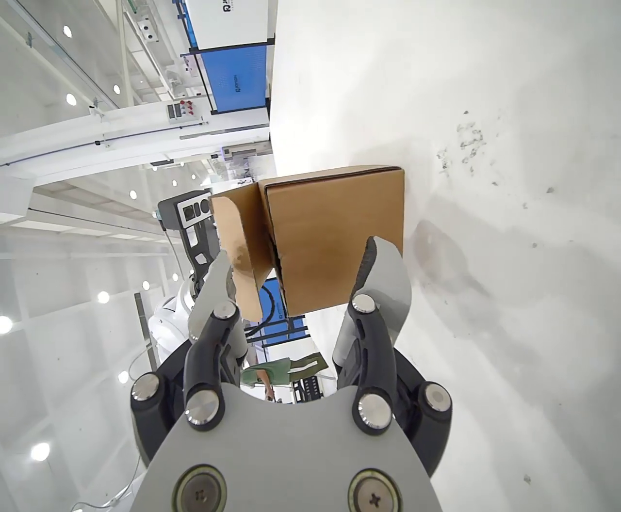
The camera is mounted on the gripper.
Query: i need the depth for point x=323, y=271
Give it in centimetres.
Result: 14.0 cm
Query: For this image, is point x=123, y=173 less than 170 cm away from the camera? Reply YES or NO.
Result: NO
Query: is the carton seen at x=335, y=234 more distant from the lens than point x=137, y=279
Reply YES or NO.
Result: NO
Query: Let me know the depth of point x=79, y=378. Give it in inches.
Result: 125.2 in
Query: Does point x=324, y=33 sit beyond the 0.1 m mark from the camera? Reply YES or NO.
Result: YES
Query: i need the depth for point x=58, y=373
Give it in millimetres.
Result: 2967 mm
